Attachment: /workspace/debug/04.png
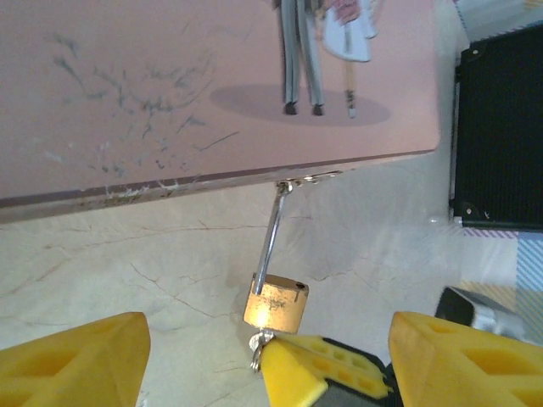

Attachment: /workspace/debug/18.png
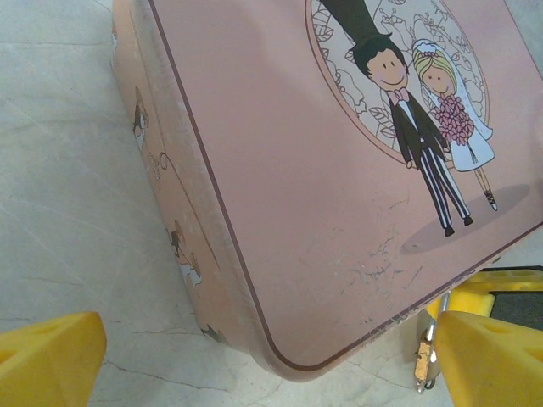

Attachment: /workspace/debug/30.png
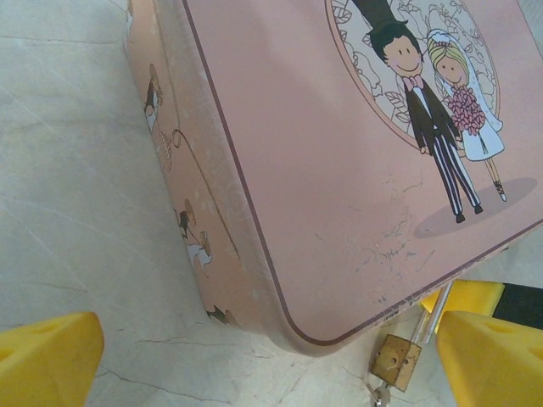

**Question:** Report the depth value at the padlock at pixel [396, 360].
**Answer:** Estimated at 0.195 meters.

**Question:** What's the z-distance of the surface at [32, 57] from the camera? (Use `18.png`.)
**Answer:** Its depth is about 0.166 meters.

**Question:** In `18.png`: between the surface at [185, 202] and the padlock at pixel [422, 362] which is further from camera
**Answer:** the padlock at pixel [422, 362]

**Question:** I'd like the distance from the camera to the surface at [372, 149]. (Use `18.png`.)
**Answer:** The surface at [372, 149] sits about 0.133 meters away.

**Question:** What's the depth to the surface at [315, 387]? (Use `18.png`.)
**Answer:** Approximately 0.187 meters.

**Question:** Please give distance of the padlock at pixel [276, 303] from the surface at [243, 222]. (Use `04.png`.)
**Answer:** ~0.056 meters

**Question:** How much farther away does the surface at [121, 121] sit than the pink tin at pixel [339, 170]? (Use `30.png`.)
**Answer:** Depth difference is 0.053 meters.

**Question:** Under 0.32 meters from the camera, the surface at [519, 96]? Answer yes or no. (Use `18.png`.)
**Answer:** yes

